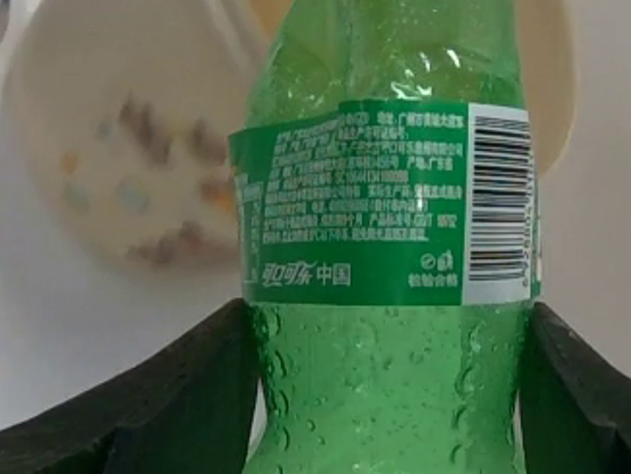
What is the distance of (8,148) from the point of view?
1.490 feet

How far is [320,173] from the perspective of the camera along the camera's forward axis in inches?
4.87

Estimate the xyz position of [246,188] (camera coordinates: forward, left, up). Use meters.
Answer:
(0.138, 0.012, 0.009)

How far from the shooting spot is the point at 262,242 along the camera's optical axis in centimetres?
13.3

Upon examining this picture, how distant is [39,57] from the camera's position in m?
0.401

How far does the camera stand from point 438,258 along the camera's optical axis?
0.119 metres

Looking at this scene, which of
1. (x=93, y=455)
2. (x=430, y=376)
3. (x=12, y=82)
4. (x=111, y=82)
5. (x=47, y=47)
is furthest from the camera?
(x=12, y=82)

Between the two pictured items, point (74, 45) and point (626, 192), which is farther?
point (626, 192)

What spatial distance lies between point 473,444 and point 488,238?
3.4cm

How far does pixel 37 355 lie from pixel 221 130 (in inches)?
8.01

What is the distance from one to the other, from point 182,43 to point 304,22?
0.166 metres

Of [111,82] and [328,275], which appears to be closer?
[328,275]

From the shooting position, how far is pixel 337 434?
0.125 m

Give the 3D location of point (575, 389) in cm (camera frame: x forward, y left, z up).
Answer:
(9.5, -3.4, -2.0)

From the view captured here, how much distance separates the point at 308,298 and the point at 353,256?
11mm

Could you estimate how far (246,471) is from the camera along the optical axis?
0.140 m

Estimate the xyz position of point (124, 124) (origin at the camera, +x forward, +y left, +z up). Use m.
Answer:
(0.351, 0.084, 0.050)

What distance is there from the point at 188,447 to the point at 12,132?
1.293ft

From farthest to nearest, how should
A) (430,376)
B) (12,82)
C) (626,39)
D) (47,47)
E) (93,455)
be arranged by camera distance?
(626,39) → (12,82) → (47,47) → (430,376) → (93,455)

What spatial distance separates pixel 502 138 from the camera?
121 mm

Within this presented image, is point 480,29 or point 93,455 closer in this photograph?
point 93,455

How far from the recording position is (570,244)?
633 mm

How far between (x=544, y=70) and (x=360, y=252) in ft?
1.072
